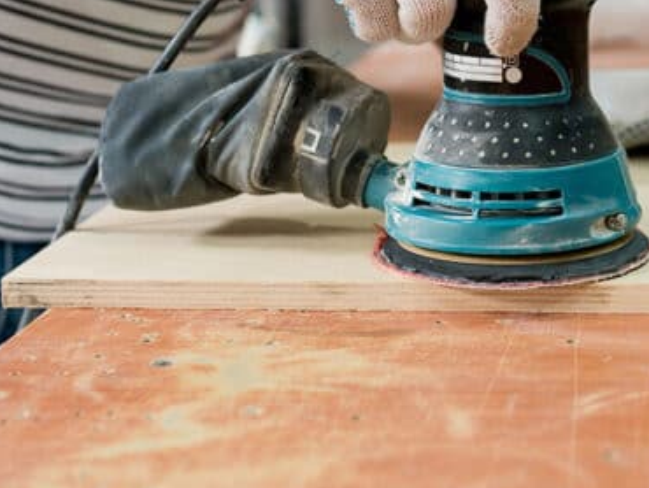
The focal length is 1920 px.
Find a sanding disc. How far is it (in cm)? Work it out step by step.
Location: (516, 264)
Edges: (383, 264), (648, 257)
Size in the image = √((648 − 383)² + (264 − 257)²) = 265 px
True size ≈ 11.8 cm
Depth = focal length × true size / size in the image = 1920 × 11.8 / 265 = 85.5 cm
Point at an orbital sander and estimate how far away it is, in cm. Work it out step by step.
Location: (463, 165)
Edges: (102, 127), (620, 155)
Size in the image = √((620 − 102)² + (155 − 127)²) = 519 px
True size ≈ 23.5 cm
Depth = focal length × true size / size in the image = 1920 × 23.5 / 519 = 86.9 cm
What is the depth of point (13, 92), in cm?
108.0
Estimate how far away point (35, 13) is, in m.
1.069
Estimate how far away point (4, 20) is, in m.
1.058
